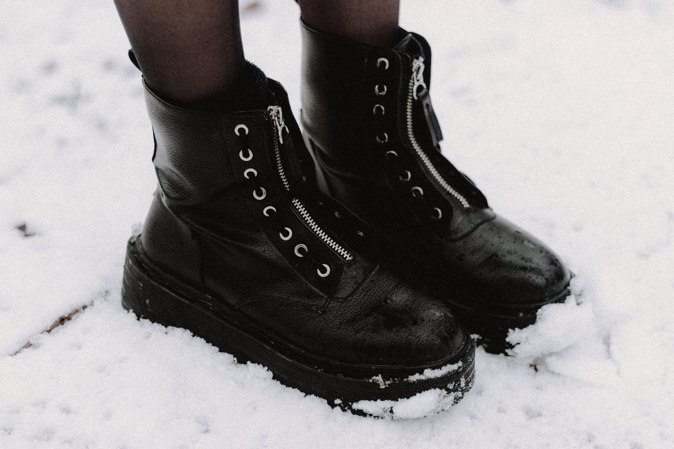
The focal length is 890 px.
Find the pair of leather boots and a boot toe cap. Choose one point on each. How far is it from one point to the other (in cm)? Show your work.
Pair of leather boots: pixel (321, 255), depth ≈ 65.1 cm
Boot toe cap: pixel (512, 266), depth ≈ 69.0 cm
Gap in the image plane ≈ 14.7 cm
Depth gap = 69.0 - 65.1 = 3.9 cm
Total distance = √(gap in the image plane² + depth gap²) = √(14.7² + 3.9²) = 15.2 cm
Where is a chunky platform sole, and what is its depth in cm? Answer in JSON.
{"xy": [273, 353], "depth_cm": 66.5}
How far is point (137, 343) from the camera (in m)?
0.700
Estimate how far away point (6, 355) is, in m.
0.695
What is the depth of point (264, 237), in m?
0.649
